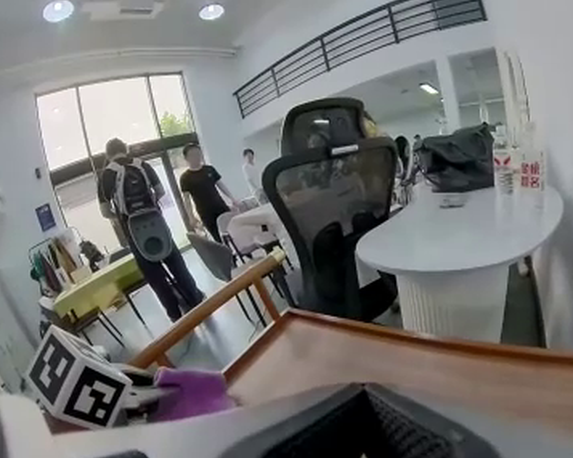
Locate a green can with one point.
not in this picture
Which is nearer in depth, the cloth at (x=190, y=392) or pixel (x=246, y=318)?
cloth at (x=190, y=392)
Determine whether pixel (x=294, y=354) is positioned at a distance of less than 20 cm from the camera.
no
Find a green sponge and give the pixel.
not found
Quick one: depth of pixel (x=361, y=130) in cm? Digits only.
77.7
